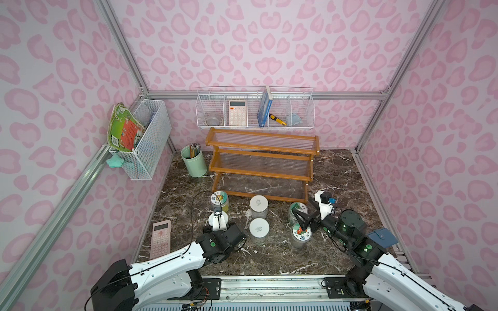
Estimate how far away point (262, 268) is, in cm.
79.8
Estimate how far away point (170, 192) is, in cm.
104.0
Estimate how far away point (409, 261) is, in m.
0.854
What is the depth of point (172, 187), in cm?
106.0
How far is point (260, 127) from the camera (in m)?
0.969
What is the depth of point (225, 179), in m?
1.091
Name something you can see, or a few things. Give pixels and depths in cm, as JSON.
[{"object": "sunflower lid seed jar", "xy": [219, 198], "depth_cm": 91.2}, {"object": "tall white-lid seed jar", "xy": [258, 204], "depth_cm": 87.8}, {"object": "tomato lid seed jar", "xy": [300, 238], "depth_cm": 78.9}, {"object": "green leaf lid seed jar", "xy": [299, 206], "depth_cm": 88.2}, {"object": "coloured pencils bundle", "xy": [194, 149], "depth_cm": 100.9}, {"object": "blue book", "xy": [264, 107], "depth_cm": 89.9}]
